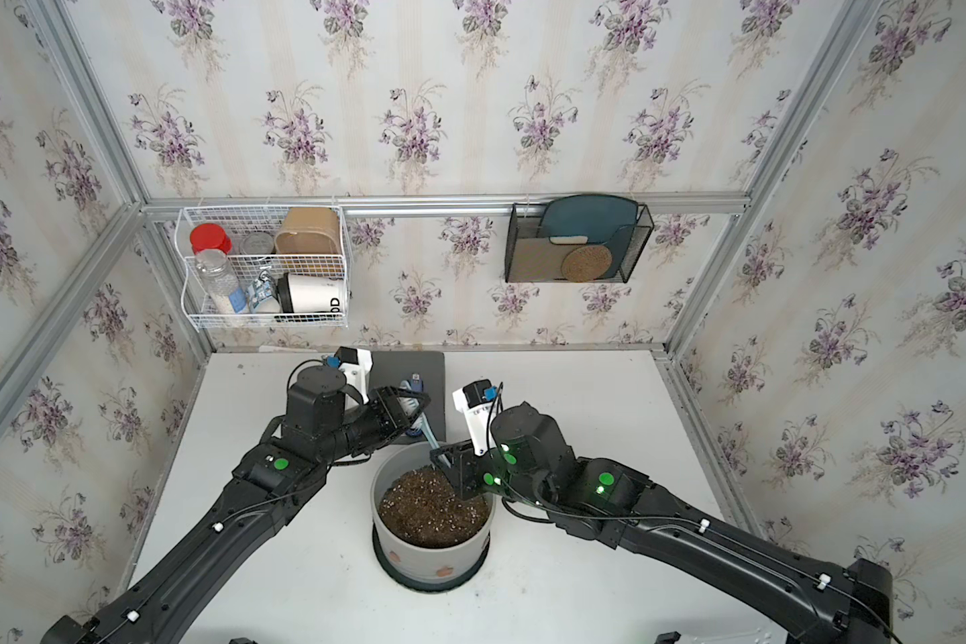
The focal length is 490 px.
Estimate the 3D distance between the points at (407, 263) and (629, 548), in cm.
79.1
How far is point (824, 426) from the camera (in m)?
0.853
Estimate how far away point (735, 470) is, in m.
1.058
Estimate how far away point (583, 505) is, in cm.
49.5
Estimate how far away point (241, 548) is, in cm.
57.0
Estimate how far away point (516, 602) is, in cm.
84.3
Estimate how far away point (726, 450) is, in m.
1.091
